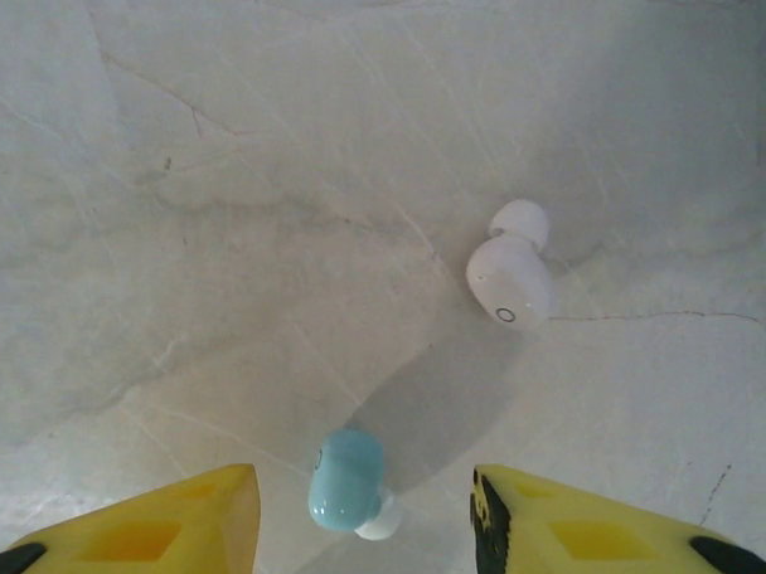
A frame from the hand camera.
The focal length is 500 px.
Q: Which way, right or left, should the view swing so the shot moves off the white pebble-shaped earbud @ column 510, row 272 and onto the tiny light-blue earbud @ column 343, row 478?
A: left
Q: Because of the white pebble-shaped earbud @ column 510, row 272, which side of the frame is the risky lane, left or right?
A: right
